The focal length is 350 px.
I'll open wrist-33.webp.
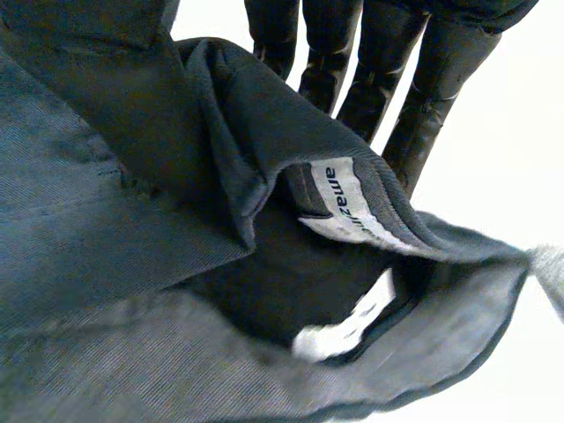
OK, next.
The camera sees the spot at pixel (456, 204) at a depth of 42.4 cm.
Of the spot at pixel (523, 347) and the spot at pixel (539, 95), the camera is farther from the spot at pixel (539, 95).
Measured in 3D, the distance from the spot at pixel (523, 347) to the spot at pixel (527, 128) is 41.3 cm.
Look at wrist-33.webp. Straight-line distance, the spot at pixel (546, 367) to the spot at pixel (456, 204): 23.5 cm.
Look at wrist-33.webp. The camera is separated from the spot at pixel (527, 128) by 51.2 cm.
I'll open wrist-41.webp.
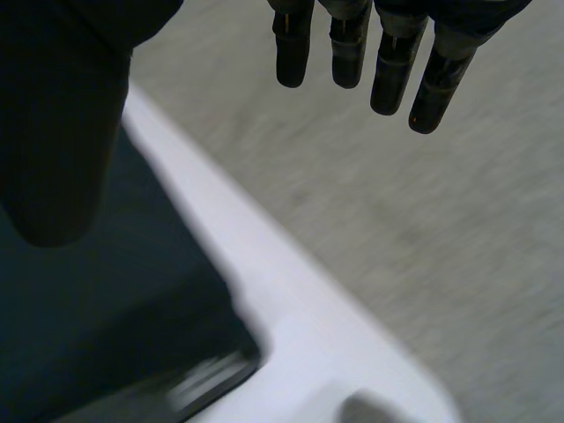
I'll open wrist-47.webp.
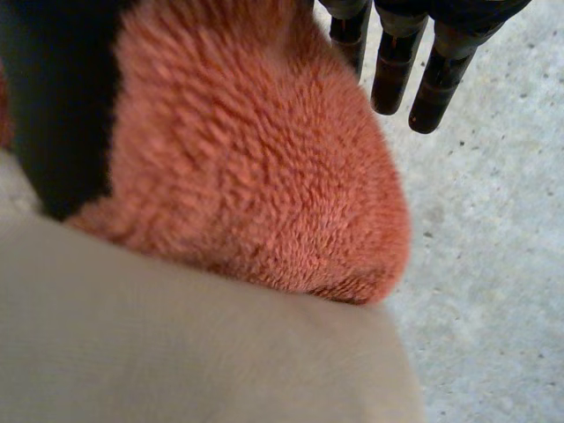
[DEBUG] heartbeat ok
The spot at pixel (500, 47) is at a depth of 50.4 cm.
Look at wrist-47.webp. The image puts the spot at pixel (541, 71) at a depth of 49.4 cm.
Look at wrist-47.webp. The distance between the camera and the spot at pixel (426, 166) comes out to 51.6 cm.
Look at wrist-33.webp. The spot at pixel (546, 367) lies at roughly 22.0 cm from the camera.
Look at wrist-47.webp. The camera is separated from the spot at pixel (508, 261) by 49.4 cm.
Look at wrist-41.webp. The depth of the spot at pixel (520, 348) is 55.5 cm.
